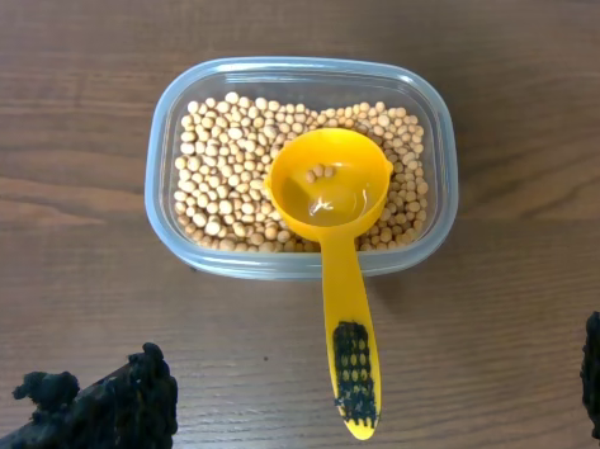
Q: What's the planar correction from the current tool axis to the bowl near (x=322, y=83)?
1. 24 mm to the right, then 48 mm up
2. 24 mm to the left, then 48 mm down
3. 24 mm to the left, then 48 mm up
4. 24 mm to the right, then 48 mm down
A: 3.
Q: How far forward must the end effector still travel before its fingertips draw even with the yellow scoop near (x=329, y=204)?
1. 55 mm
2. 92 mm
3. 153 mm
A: 3.
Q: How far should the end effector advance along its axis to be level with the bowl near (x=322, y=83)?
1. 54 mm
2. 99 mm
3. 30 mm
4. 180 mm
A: 4.
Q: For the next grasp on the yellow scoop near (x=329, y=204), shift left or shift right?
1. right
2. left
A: 2.
